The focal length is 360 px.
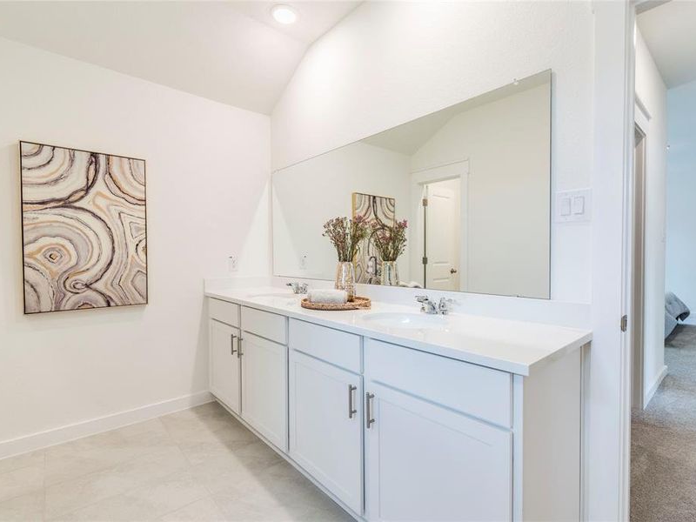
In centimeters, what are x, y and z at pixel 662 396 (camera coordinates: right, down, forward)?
(239, 103, 267)

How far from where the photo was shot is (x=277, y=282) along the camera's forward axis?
3.10 metres

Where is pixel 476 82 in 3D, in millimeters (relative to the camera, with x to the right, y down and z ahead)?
(598, -830, 1658)

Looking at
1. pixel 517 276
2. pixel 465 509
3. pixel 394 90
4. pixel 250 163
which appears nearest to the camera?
pixel 465 509

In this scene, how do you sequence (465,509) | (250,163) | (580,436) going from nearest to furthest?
1. (465,509)
2. (580,436)
3. (250,163)

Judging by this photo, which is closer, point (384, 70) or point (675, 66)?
point (384, 70)

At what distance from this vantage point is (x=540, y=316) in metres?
1.43

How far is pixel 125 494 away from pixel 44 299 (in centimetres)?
123

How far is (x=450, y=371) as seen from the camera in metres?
1.08

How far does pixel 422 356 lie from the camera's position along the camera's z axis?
1.16 metres

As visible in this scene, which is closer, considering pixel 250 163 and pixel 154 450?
pixel 154 450

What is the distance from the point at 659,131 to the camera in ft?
9.35

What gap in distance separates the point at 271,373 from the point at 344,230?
1.00 metres

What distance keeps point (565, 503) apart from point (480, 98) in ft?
5.34

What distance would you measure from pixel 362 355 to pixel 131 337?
193cm

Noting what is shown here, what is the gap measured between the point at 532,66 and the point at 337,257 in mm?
1517

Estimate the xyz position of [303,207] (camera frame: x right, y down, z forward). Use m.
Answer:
(-0.34, -0.42, 2.82)

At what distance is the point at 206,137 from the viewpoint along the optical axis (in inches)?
111

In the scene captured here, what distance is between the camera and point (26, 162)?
212 centimetres

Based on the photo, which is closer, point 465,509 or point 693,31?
point 465,509

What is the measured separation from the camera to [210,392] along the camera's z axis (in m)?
2.85

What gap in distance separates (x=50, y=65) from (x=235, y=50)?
1095 mm

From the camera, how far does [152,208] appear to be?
2.59 metres
